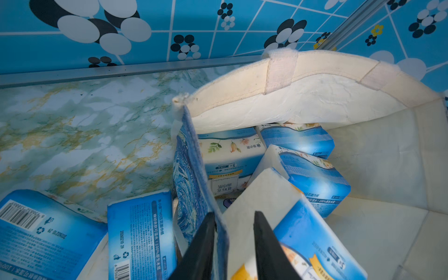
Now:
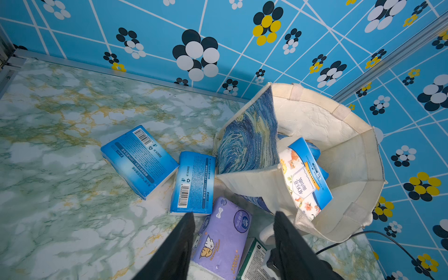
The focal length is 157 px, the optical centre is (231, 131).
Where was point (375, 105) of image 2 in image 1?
[420, 20]
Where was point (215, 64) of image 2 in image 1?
[136, 16]
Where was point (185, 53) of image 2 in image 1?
[64, 12]
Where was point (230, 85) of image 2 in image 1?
[183, 44]
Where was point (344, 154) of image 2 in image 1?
[376, 146]
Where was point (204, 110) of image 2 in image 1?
[149, 101]
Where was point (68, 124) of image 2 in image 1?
out of view
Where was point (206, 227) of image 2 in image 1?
out of view
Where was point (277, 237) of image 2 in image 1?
on the gripper
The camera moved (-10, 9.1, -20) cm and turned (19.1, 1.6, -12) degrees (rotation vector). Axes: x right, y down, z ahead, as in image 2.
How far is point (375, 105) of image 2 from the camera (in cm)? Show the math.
In image 1: (420, 20)
Lens distortion: small, but non-square pixels can throw off triangulation
Estimated depth ≈ 70.6 cm
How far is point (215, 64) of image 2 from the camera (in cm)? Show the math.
In image 1: (136, 16)
Lens distortion: small, but non-square pixels can throw off triangulation
Estimated depth ≈ 54.9 cm
